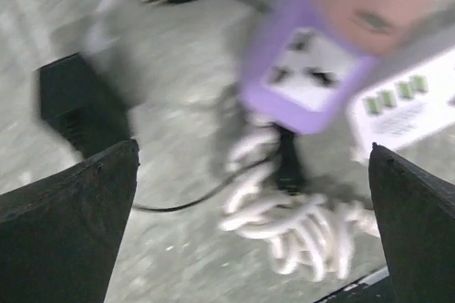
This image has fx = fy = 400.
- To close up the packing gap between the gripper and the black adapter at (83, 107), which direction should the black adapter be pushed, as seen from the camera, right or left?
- right
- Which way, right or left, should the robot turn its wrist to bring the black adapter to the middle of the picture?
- left
